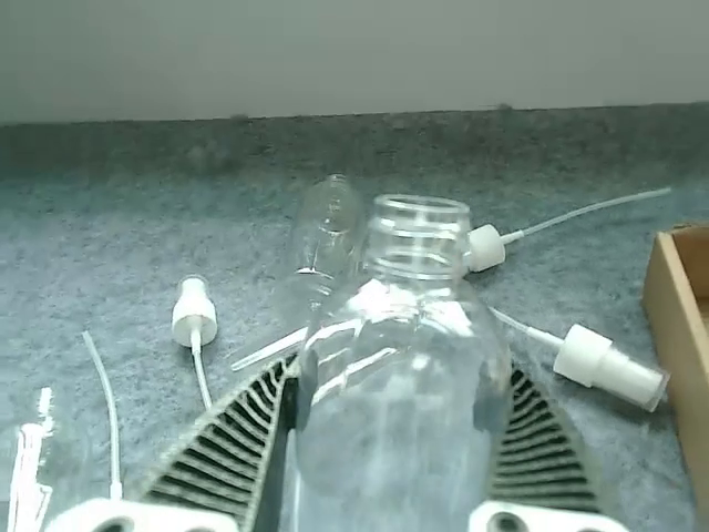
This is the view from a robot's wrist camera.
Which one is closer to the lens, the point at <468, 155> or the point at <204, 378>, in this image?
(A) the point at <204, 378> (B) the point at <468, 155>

(A) the point at <204, 378>

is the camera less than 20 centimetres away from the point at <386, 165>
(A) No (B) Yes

(A) No

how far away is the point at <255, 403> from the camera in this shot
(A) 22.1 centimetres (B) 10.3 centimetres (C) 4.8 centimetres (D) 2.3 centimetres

(B) 10.3 centimetres

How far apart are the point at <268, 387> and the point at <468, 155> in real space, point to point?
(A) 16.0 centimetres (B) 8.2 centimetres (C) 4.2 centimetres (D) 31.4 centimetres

(D) 31.4 centimetres

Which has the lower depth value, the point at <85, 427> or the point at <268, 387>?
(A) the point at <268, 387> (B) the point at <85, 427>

(A) the point at <268, 387>

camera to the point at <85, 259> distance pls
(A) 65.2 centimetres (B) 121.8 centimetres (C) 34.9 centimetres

(C) 34.9 centimetres

